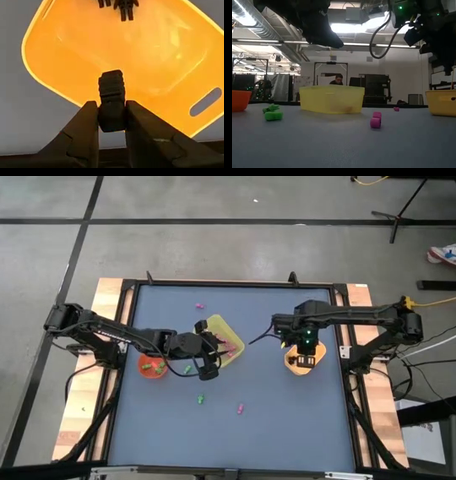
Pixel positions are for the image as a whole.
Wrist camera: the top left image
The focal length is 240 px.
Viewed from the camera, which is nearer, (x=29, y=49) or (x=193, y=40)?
(x=29, y=49)

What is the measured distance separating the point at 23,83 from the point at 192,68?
0.556 ft

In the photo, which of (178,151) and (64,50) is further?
(64,50)

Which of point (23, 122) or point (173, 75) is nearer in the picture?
point (173, 75)

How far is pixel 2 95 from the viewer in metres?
0.258

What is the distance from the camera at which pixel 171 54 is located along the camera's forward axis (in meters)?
0.226

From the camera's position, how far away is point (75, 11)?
202 mm

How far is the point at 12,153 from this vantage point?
31.2cm

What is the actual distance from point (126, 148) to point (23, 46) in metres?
0.193

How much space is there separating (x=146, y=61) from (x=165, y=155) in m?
0.171

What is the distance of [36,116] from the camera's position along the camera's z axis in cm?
27.5

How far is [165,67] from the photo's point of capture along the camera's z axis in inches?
9.20

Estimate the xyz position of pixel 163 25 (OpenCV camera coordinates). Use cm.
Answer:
(4.4, -5.0, 21.1)

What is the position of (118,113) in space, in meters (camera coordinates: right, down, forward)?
(0.002, 0.012, 0.101)

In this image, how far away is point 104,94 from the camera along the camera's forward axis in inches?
4.31

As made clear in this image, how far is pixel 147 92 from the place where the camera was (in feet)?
0.811

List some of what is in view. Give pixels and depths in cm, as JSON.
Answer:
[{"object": "small black trinket", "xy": [111, 94], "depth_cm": 10.9}, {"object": "yellow-orange bin", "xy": [148, 40], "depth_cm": 21.9}]

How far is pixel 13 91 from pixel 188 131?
18.0 centimetres
